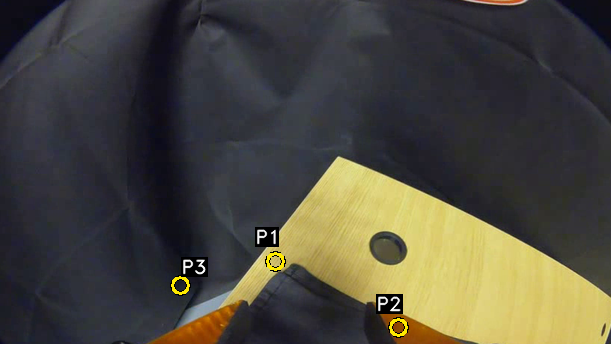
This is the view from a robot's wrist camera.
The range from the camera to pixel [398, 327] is 3.8 inches.
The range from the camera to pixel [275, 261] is 11.3 inches.
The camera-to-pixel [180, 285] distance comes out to 26.8 inches.
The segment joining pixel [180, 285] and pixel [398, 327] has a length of 33.3 inches.
